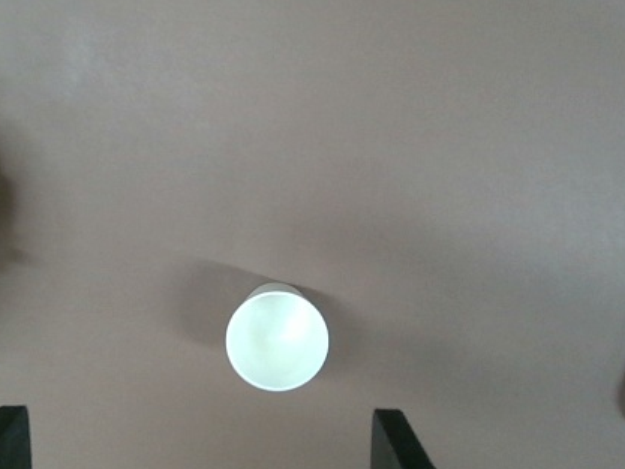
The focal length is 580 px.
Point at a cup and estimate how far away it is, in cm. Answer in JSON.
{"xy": [278, 334], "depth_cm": 44.2}
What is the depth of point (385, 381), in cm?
52.0
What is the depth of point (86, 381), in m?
0.535
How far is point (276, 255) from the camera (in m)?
0.513
